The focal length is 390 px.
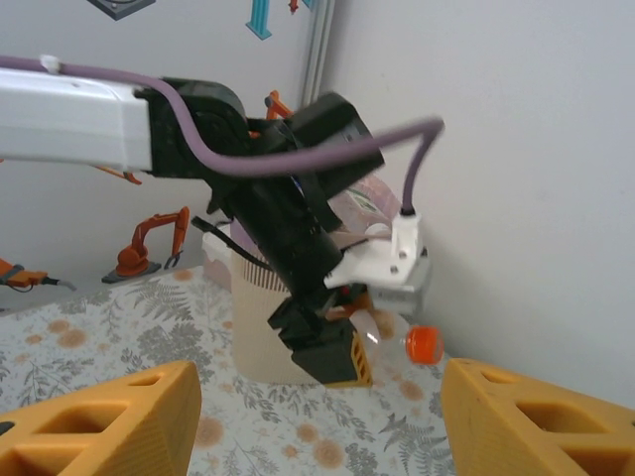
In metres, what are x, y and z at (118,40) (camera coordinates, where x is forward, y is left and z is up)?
(0.629, 0.325, 0.321)

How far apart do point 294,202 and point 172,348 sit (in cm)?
47.4

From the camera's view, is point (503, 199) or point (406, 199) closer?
point (406, 199)

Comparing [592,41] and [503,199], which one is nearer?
[592,41]

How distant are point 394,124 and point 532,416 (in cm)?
80.2

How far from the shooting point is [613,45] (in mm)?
519

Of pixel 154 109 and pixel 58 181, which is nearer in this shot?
pixel 154 109

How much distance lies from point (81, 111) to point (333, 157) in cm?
16.3

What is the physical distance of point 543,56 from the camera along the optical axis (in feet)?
1.912

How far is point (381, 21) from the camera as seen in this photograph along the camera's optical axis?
2.570ft

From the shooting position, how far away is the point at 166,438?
0.076 meters

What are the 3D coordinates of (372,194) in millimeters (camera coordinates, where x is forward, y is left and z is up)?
(660, -91, 71)

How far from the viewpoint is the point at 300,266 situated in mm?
306

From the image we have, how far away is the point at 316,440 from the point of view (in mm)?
557

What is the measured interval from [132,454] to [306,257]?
0.242 meters

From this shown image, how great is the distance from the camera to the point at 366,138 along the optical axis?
0.929ft

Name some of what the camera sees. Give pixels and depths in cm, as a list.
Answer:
- bin wall (260,333): 56.6 cm

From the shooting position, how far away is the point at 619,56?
0.517 metres
